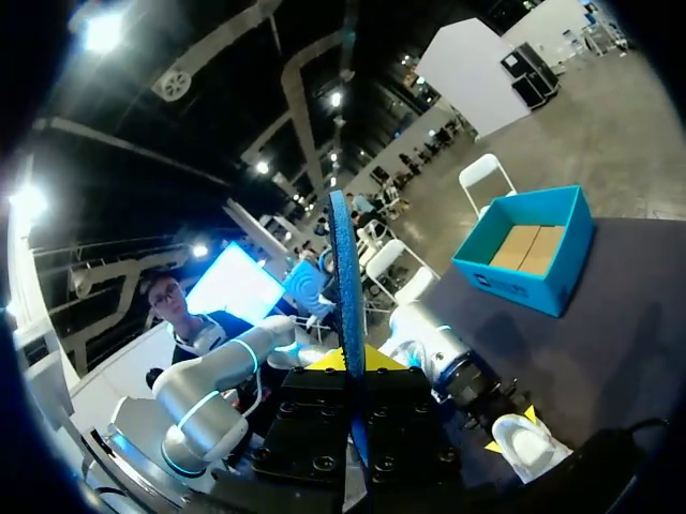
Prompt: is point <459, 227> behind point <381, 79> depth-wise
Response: No

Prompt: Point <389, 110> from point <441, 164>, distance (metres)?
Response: 2.50 m

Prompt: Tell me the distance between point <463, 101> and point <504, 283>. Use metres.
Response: 6.18 m

